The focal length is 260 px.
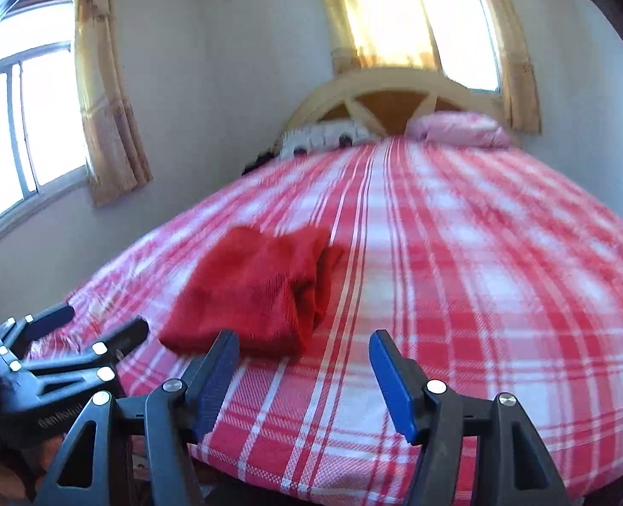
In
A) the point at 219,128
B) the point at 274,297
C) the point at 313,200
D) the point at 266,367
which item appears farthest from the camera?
the point at 219,128

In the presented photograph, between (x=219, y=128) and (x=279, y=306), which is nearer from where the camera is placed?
(x=279, y=306)

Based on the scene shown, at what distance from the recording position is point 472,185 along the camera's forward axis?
0.604 m

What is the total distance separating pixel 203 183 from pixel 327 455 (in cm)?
204.7

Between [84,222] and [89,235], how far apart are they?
79mm

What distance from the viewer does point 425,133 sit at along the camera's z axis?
1242mm

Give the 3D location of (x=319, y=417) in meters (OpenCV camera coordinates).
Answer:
(0.008, 0.136, 0.185)

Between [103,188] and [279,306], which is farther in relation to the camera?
[103,188]

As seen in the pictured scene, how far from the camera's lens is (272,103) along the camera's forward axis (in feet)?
6.065

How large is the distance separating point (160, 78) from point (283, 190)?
153.9cm

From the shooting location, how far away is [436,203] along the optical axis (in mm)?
532

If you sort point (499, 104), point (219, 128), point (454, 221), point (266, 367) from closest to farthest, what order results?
1. point (266, 367)
2. point (454, 221)
3. point (499, 104)
4. point (219, 128)

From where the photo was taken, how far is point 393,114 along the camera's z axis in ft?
5.193

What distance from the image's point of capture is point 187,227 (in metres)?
0.670

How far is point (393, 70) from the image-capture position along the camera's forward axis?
1408 mm

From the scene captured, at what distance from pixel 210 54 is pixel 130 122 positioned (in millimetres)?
1158

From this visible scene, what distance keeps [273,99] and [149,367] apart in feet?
6.890

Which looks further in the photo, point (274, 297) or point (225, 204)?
point (225, 204)

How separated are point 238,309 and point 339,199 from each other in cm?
42.7

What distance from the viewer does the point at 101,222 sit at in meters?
1.109

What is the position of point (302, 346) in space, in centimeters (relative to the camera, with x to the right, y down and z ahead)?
(-0.8, 9.1, 24.2)

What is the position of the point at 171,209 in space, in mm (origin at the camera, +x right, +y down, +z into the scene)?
(-955, -310, 1584)

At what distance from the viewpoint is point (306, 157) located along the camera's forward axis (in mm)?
1320
